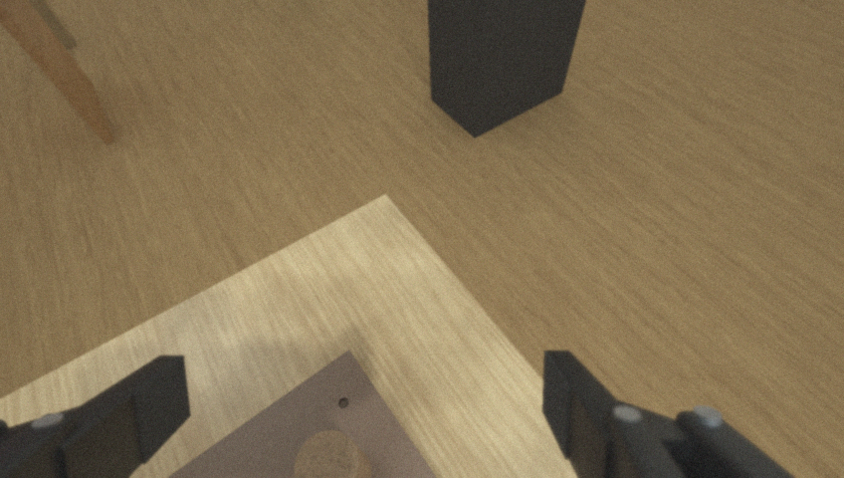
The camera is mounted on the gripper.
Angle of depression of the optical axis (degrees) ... 55
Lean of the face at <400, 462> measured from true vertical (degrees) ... 90
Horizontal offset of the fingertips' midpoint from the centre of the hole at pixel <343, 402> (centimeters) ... 6
